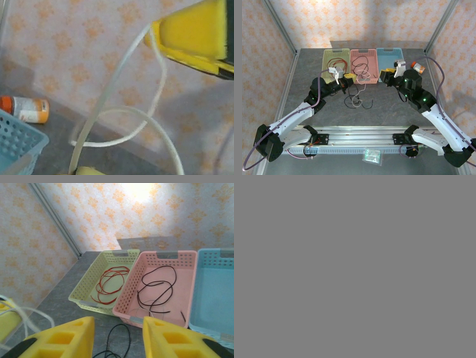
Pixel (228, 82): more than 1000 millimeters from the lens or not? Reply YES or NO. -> NO
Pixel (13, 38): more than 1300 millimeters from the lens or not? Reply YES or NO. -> NO
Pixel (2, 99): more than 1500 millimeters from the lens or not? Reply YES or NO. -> NO
